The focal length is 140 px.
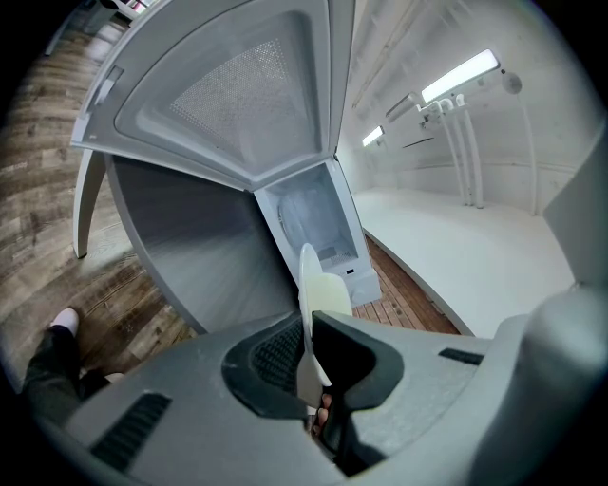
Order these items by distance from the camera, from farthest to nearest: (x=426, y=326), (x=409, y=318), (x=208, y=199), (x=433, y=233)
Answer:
(x=433, y=233) > (x=409, y=318) > (x=426, y=326) > (x=208, y=199)

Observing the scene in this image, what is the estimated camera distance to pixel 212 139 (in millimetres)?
144

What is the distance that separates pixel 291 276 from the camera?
1.580 feet

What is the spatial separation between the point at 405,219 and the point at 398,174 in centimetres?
225.9

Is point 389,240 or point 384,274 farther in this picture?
point 389,240

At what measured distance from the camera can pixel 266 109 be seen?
0.438 ft

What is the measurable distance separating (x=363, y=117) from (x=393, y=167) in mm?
2255

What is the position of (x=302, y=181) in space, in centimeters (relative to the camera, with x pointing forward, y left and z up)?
(57.0, 1.1, 24.5)

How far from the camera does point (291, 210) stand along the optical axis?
60.2cm

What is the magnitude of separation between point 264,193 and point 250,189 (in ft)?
0.135

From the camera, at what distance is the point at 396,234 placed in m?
1.431

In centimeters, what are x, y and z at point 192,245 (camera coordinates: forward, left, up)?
(16.0, 14.7, -0.6)

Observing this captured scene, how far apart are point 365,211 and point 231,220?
2776mm

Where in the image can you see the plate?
(309, 276)

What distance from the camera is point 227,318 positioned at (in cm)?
17.1

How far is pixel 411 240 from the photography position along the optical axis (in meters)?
1.221

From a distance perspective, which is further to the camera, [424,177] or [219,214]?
[424,177]

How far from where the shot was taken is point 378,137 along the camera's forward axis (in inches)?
108.69
